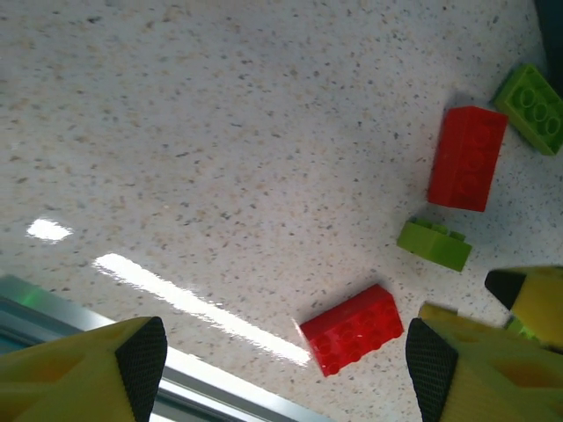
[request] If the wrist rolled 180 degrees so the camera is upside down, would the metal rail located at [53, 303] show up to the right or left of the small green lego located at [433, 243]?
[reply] right
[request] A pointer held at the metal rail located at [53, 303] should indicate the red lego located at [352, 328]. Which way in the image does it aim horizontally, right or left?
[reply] right
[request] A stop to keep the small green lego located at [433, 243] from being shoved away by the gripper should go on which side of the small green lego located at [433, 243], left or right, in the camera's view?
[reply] right
